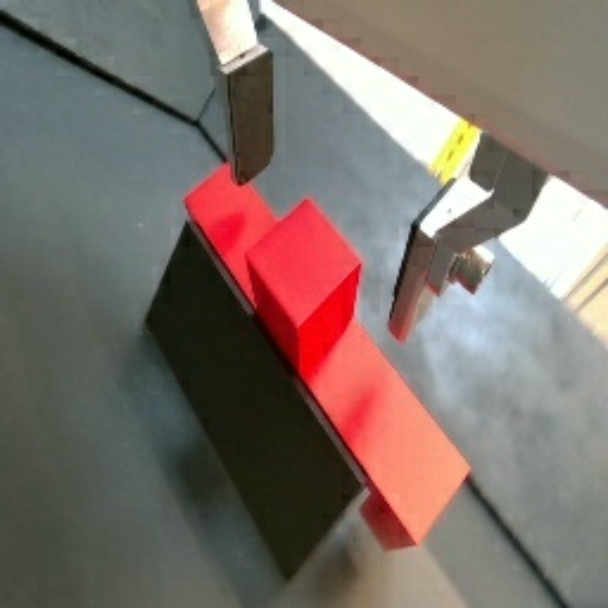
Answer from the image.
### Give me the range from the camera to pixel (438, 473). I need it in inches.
Maybe 5.5 inches.

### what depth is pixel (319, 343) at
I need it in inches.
Pixel (319, 343) sits about 5.7 inches away.

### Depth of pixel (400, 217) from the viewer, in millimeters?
Depth: 435 millimeters.

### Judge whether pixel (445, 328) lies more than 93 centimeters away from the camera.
no

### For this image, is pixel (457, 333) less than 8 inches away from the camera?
no

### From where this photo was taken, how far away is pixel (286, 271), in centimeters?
Somewhere near 13.1 centimeters.

